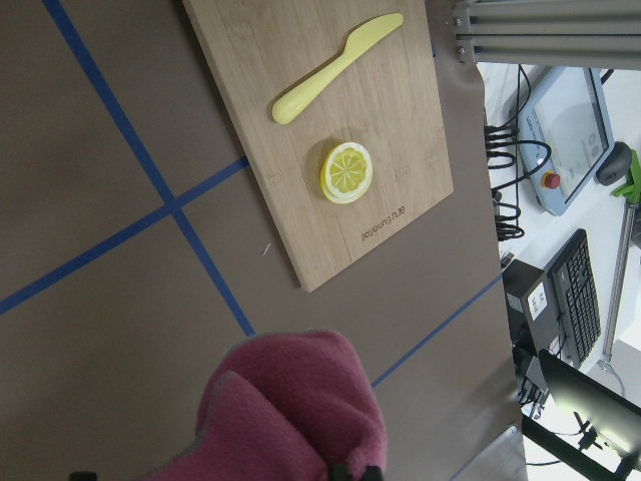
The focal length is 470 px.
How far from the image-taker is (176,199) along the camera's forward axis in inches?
16.47

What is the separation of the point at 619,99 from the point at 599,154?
0.136 meters

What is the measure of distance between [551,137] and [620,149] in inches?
12.07

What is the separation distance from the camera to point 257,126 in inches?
16.59

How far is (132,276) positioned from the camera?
1.374 feet

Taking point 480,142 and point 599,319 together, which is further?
point 599,319

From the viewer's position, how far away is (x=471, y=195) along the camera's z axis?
0.653 m

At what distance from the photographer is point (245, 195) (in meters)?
0.456

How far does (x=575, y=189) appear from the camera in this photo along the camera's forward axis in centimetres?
95.9

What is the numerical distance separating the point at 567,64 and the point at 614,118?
689mm

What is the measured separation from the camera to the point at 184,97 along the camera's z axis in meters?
0.393

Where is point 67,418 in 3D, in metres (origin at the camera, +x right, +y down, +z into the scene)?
(-0.234, 0.161, 0.428)

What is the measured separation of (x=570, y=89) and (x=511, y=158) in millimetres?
162

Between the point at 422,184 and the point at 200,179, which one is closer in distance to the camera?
the point at 200,179

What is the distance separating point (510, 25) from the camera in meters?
0.474

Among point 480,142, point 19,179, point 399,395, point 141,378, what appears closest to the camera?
point 19,179

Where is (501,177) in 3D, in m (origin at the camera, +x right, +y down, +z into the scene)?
(0.321, -0.116, 0.829)

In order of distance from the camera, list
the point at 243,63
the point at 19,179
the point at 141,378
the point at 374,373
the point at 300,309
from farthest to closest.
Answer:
the point at 374,373 > the point at 300,309 > the point at 141,378 > the point at 243,63 > the point at 19,179

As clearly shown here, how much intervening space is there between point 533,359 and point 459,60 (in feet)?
2.466

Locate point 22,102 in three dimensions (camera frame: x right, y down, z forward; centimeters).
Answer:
(-21.3, -10.0, 33.1)

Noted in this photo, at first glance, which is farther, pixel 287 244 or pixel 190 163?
pixel 287 244

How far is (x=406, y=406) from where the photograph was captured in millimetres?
740

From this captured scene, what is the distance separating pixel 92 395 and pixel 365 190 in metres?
0.336
